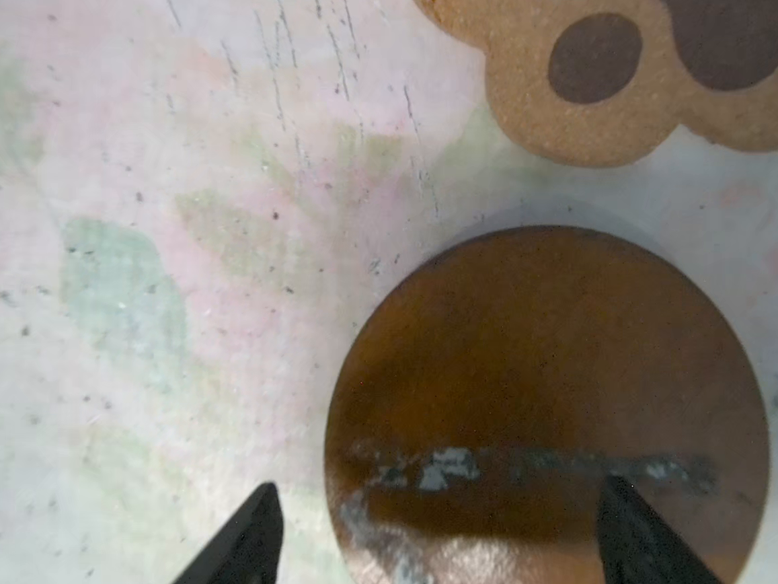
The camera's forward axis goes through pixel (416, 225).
- Give me the position of the brown disc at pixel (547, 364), taking the gripper's closed fingertip point as the reference, in millimeters along the camera axes (x forward, y left, z up).
= (12, -27, 23)
